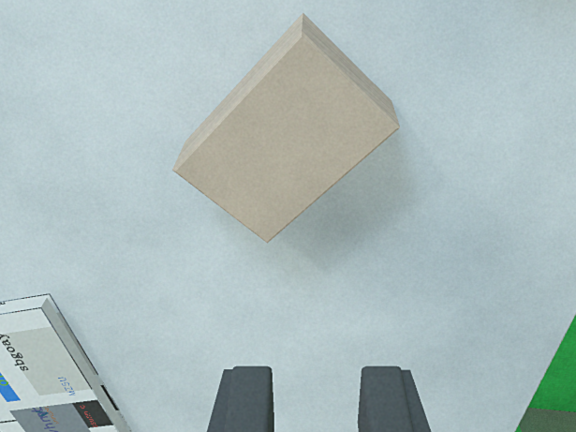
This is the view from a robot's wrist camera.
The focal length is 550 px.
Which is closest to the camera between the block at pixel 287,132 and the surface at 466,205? the block at pixel 287,132
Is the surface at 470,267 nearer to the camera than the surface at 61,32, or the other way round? the surface at 61,32
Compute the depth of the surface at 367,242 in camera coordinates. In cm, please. roughly 25.7 centimeters
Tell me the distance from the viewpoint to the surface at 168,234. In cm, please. roughly 26.0 centimeters
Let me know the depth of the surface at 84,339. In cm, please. roughly 30.0 centimeters
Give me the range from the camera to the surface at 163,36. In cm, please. roughly 20.9 centimeters
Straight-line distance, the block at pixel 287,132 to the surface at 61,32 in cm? roughly 9.6 centimeters
